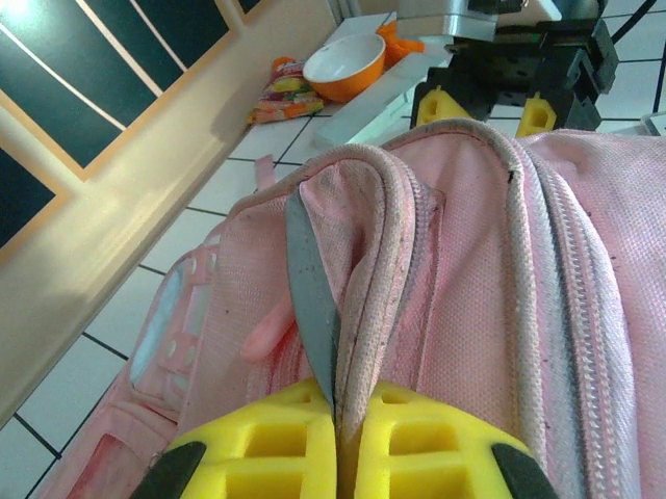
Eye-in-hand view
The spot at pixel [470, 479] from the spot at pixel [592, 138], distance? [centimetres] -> 9.9 cm.
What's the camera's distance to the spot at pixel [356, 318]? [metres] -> 0.081 m.
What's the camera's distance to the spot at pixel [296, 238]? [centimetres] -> 10.5 cm.
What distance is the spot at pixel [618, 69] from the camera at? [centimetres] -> 44.1 cm.
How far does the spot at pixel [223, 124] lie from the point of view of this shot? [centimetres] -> 63.4 cm.
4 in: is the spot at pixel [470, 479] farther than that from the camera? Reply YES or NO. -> NO.
